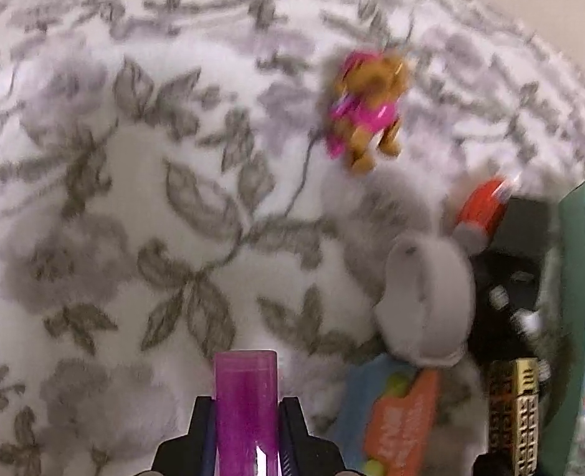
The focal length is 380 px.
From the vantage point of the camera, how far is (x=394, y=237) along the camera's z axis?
0.645ft

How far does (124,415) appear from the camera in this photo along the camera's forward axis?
14.0cm

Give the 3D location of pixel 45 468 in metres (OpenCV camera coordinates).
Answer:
(-0.111, 0.100, 0.122)

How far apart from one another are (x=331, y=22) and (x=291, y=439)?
0.285 meters

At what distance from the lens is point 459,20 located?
30.9 centimetres

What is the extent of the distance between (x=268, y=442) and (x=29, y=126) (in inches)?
8.84

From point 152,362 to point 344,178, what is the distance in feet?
0.442

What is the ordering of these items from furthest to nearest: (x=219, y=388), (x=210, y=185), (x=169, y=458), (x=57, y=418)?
(x=210, y=185) → (x=57, y=418) → (x=219, y=388) → (x=169, y=458)

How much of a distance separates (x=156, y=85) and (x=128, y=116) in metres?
0.029

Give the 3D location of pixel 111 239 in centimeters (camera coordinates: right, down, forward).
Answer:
(-8.7, -0.2, 17.2)

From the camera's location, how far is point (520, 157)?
0.799 feet

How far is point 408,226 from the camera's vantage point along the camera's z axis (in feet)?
0.659

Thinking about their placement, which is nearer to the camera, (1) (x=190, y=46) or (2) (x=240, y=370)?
(2) (x=240, y=370)

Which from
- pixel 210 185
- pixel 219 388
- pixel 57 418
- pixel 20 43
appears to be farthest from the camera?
pixel 20 43

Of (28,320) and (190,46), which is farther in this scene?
(190,46)

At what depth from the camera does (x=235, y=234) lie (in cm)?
18.3

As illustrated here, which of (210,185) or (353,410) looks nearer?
(353,410)

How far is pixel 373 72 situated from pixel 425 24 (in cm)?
15.4

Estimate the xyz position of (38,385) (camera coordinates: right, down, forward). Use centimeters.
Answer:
(-11.6, 6.4, 13.8)

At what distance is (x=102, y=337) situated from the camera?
0.500 feet

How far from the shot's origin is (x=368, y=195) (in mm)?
204

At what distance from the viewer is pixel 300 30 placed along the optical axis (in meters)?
0.256

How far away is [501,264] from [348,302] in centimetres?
8.2
